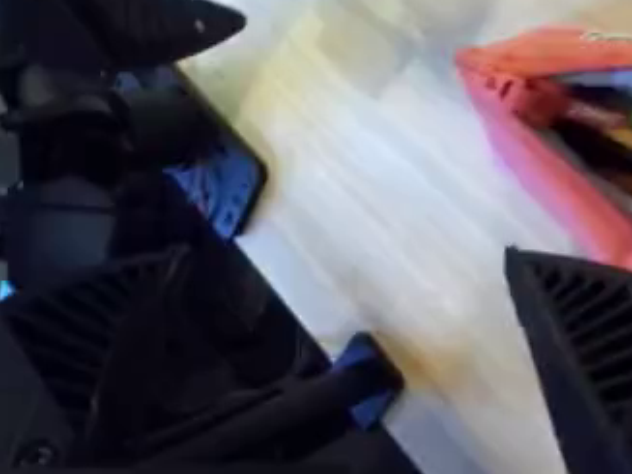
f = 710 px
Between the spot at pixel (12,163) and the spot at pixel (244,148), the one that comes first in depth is the spot at pixel (12,163).
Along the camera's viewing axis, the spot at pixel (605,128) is 27.9 cm out.
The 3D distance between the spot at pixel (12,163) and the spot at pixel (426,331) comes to 27.8 cm.
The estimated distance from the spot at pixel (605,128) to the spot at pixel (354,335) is 23.8 cm.
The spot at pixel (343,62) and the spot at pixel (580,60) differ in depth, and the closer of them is the spot at pixel (580,60).
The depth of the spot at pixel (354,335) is 46.9 cm.
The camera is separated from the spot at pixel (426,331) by 43.2 cm.
